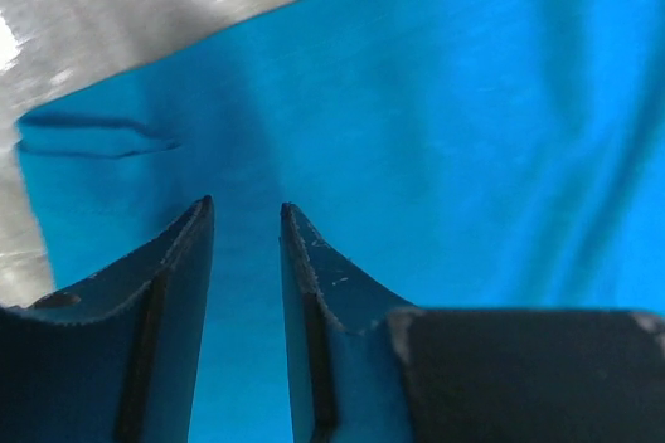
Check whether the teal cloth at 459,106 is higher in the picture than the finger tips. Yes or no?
Yes.
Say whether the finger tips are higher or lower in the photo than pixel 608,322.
Higher.
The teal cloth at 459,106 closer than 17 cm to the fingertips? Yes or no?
Yes.
